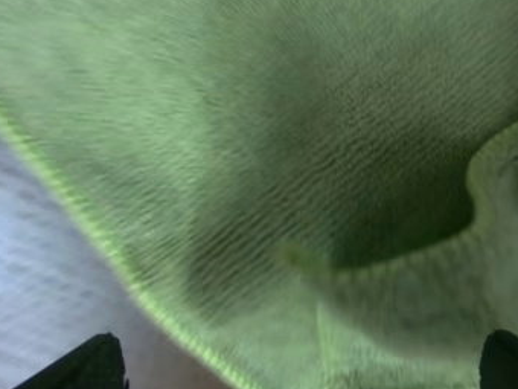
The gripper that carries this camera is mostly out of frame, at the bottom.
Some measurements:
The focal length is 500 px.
sideways move to the green cloth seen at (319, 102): 6 mm right.
fingertip advance needed to reach the green cloth: 58 mm.
Cam view up-or-down from the gripper axis for the green cloth: Up.
